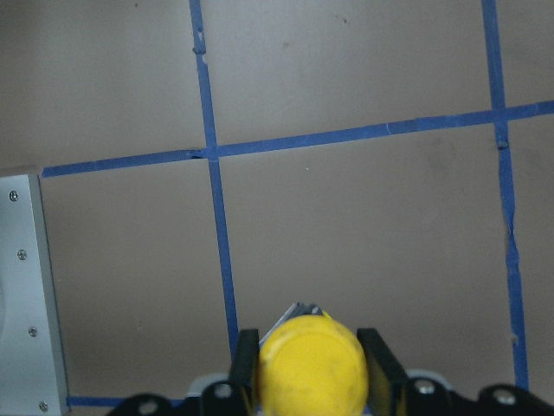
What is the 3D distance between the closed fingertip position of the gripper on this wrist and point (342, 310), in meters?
0.202

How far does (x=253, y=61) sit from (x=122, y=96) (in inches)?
5.23

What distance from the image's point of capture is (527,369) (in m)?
0.325

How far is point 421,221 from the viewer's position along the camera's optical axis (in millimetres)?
335

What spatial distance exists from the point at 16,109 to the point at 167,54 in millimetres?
176

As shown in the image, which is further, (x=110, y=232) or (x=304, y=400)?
(x=110, y=232)

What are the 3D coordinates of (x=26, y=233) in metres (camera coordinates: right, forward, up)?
(-0.256, 0.408, -0.026)

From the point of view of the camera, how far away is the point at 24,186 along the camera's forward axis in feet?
1.331

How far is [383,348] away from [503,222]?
236 mm

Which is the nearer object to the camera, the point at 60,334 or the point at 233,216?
the point at 233,216

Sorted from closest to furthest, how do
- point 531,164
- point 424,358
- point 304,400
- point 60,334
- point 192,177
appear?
point 304,400 → point 531,164 → point 424,358 → point 192,177 → point 60,334

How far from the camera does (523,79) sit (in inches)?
12.26

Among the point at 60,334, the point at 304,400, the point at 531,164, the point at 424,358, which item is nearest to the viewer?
the point at 304,400

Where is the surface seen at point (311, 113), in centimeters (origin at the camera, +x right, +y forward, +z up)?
(2.8, 34.9, 8.2)

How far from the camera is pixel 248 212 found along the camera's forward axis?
0.367m

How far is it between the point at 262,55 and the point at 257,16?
0.110ft

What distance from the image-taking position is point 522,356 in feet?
1.066

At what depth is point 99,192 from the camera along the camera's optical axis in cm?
39.8

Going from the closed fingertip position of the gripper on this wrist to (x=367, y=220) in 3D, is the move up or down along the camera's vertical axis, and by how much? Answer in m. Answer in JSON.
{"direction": "up", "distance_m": 0.047}

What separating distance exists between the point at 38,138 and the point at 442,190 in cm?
39.1

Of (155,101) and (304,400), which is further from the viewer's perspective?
(155,101)

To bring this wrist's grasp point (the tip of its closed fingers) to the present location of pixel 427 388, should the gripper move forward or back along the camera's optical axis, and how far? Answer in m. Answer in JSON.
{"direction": "back", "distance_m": 0.049}

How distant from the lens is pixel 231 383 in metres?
0.115

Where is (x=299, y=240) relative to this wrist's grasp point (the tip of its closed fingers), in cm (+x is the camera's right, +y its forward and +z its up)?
(0.7, 19.8, 2.9)

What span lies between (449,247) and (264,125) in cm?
18.8

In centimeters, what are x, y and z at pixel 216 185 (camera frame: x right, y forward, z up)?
(-5.7, 37.2, 2.0)

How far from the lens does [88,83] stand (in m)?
0.393
